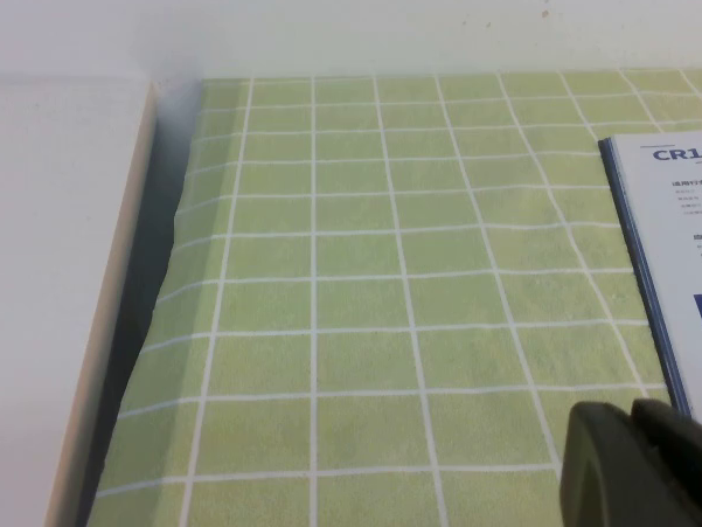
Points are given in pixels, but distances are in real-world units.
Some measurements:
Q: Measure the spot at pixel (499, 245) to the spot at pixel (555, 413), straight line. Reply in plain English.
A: ~12.5 cm
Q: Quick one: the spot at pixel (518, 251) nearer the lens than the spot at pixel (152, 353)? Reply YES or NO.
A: NO
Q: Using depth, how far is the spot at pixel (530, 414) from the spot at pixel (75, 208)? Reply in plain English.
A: Somewhere around 30.6 cm.
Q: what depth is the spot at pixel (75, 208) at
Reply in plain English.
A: 45.0 cm.
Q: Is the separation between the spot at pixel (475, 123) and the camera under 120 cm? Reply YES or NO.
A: YES
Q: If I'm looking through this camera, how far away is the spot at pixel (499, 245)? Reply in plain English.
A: The camera is 41.6 cm from the spot at pixel (499, 245).
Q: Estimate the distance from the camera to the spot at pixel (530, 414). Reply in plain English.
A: 31.7 cm or so.
